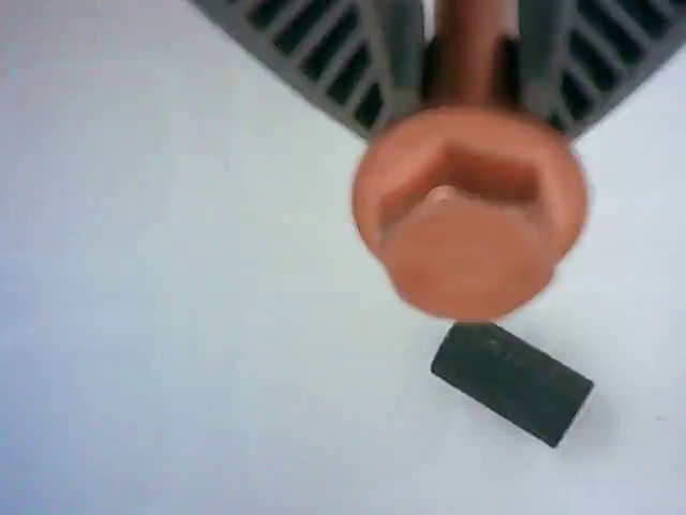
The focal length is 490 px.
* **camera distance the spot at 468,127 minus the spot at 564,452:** -21.3cm
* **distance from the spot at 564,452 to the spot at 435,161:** 27.7cm
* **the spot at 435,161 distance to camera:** 7.4cm
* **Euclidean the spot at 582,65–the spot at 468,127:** 2.7cm
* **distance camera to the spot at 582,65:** 8.3cm
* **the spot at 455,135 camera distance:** 7.3cm
